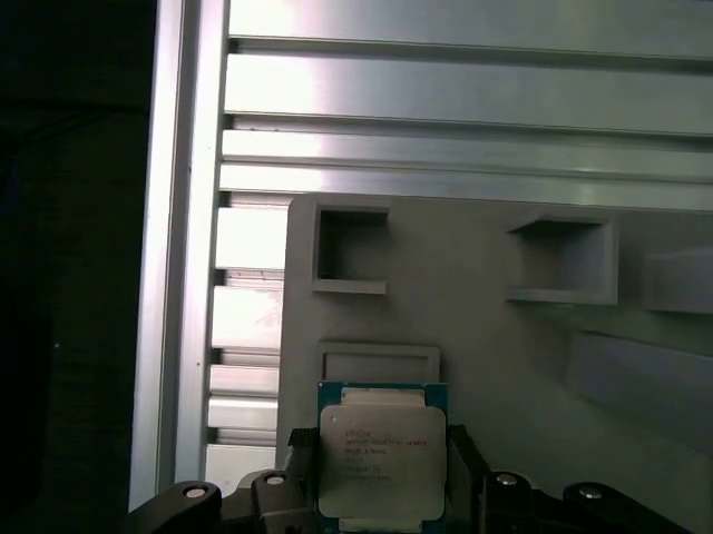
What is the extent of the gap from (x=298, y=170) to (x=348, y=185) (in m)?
0.027

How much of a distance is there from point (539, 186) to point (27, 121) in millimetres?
1186

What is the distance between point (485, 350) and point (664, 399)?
0.077 metres

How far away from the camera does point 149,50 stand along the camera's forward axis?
42.29 inches

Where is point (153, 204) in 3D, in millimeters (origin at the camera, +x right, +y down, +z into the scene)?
(-102, -34, 223)

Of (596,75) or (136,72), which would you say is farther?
(136,72)

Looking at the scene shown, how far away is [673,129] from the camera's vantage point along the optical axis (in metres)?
0.224

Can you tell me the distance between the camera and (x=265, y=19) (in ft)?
0.744

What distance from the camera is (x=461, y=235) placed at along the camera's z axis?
0.712 ft

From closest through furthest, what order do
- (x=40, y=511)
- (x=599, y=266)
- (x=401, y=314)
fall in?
(x=599, y=266)
(x=401, y=314)
(x=40, y=511)

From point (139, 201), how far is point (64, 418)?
55.7cm

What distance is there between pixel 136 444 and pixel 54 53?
4.047 ft

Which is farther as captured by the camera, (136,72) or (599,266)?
(136,72)

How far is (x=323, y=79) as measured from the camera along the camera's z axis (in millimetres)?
226

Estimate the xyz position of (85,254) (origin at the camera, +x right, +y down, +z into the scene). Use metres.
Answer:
(-0.658, -0.043, 1.072)

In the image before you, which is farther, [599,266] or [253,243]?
[253,243]

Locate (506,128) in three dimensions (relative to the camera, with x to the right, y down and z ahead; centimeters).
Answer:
(7.8, -7.3, 22.5)

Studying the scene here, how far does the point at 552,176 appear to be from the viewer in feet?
0.738

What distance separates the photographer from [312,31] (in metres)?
0.227

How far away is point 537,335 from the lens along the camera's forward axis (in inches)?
8.48

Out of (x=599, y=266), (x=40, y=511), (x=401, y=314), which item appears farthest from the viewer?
(x=40, y=511)

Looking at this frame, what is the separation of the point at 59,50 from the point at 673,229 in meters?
1.341

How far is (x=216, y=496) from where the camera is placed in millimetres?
108
